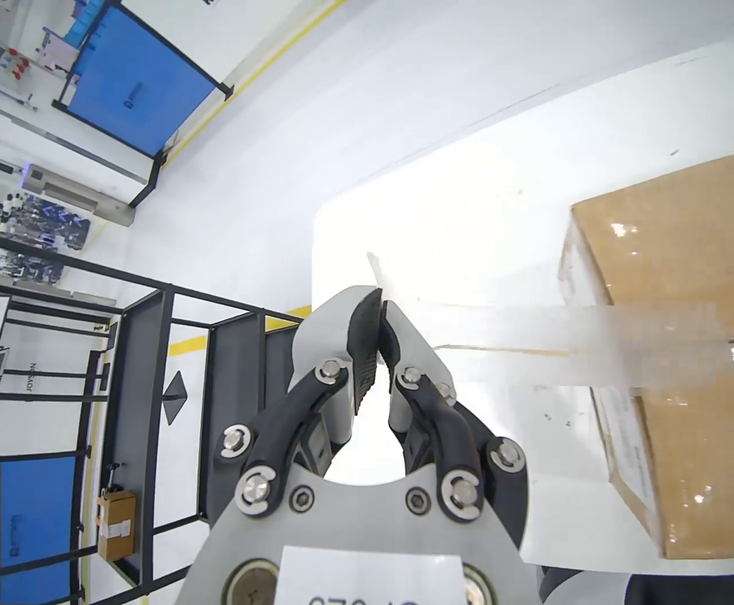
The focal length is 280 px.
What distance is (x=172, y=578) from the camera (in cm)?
59.4

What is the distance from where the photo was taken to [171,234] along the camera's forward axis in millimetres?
2580

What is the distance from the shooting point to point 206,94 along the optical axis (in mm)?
2523

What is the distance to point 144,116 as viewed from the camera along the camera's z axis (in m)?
2.571

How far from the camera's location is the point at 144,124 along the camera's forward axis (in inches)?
104.55

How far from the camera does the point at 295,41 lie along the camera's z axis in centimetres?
217.8

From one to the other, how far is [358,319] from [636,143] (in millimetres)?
463

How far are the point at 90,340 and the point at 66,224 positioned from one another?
1487 millimetres

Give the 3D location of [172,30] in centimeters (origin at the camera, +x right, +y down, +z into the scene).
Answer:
(-148.7, -225.1, 198.5)

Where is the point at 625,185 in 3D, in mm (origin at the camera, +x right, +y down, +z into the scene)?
(333, -154, 315)

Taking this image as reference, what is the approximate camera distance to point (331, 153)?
1.599 meters

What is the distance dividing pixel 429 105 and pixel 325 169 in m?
0.632

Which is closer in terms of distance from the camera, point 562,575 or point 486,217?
point 486,217

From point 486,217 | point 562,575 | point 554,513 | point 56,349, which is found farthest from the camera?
point 56,349

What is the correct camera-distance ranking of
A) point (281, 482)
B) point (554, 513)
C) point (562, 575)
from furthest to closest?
point (562, 575), point (554, 513), point (281, 482)

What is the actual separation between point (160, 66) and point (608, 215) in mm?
3458

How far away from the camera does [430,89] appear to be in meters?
1.305

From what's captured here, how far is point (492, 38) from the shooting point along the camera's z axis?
117.1 cm

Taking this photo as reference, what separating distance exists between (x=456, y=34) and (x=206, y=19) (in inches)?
80.77

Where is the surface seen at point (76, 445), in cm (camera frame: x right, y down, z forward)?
(-293.5, 142.6, 263.2)

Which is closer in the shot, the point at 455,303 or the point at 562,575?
the point at 455,303

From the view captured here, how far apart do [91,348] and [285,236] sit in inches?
113.96

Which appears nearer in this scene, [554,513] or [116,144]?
[554,513]
